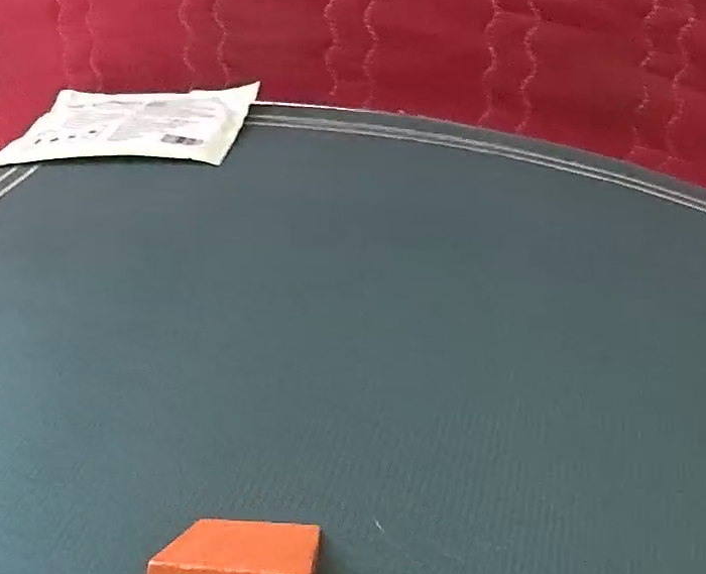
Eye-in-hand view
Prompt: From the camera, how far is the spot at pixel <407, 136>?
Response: The spot at pixel <407, 136> sits about 35.5 centimeters away.

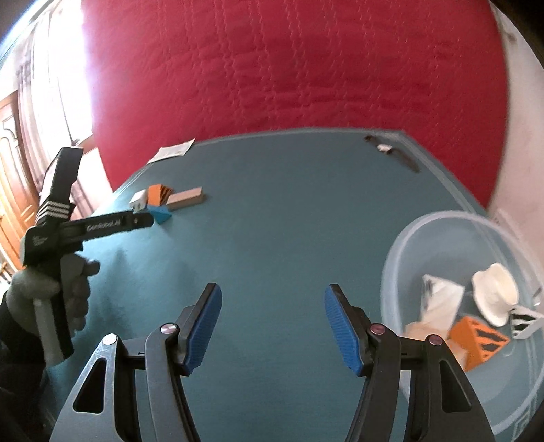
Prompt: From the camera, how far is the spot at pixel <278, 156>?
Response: The spot at pixel <278, 156> sits about 41.0 centimeters away.

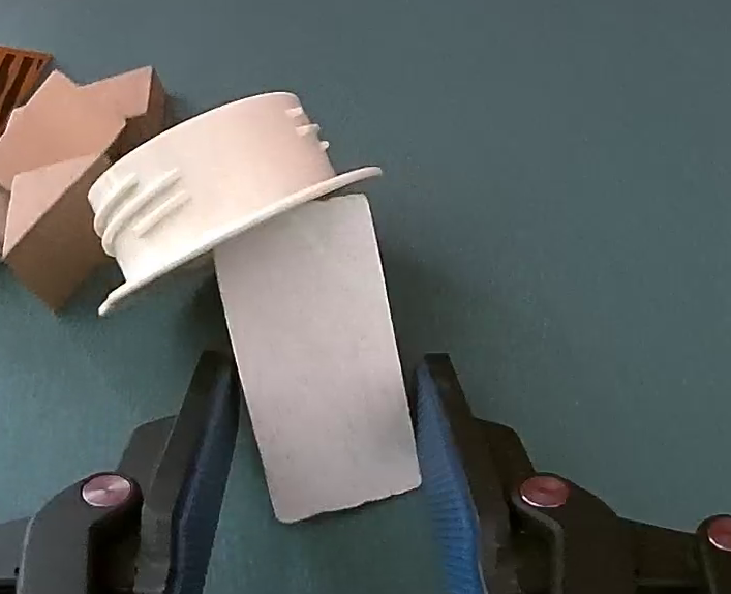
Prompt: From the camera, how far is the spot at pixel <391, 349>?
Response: The spot at pixel <391, 349> sits about 12.0 centimeters away.

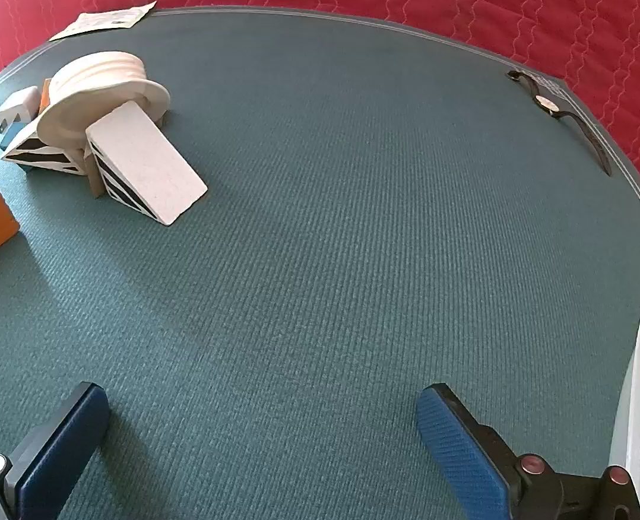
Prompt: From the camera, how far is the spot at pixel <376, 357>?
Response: The spot at pixel <376, 357> sits about 12.6 centimeters away.

